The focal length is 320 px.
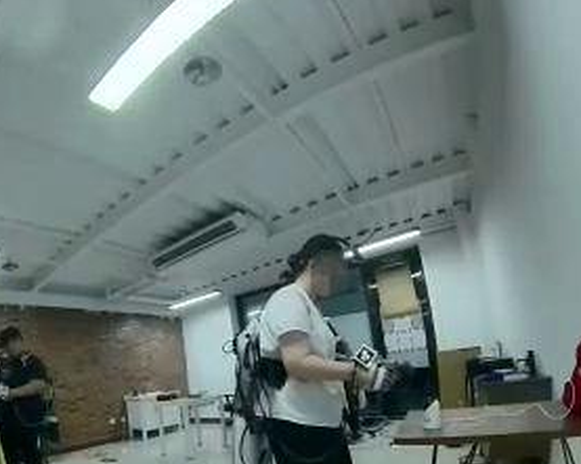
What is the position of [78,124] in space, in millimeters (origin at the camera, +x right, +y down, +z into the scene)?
(-1429, -903, 2089)

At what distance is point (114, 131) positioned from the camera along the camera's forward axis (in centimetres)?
229.1

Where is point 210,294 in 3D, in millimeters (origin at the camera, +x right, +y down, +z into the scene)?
(-1206, 944, 4873)

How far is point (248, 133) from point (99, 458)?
13.516ft

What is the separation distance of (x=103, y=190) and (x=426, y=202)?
395.0 centimetres

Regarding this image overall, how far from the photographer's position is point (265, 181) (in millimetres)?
3550

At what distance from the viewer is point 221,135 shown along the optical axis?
262.8 cm

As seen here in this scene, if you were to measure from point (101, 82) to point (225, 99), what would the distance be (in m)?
1.072

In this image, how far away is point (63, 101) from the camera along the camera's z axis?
187.4cm

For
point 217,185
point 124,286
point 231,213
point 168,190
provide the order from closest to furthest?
1. point 168,190
2. point 217,185
3. point 231,213
4. point 124,286

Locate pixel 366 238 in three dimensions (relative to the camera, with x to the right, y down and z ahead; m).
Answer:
(1.130, 0.069, 5.192)

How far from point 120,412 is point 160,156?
4.040m

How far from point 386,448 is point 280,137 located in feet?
10.669

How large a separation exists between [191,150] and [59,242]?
2129 mm

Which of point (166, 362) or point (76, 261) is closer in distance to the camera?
point (76, 261)

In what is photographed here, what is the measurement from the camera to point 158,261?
4.020m

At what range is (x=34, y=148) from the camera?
6.747ft

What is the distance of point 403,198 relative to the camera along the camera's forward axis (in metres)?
4.401

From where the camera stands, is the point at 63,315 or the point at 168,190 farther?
the point at 63,315

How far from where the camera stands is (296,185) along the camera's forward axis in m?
3.774

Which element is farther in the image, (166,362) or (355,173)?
(166,362)

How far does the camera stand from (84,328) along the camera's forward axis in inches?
165.47

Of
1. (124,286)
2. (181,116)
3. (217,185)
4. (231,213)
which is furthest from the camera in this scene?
(124,286)
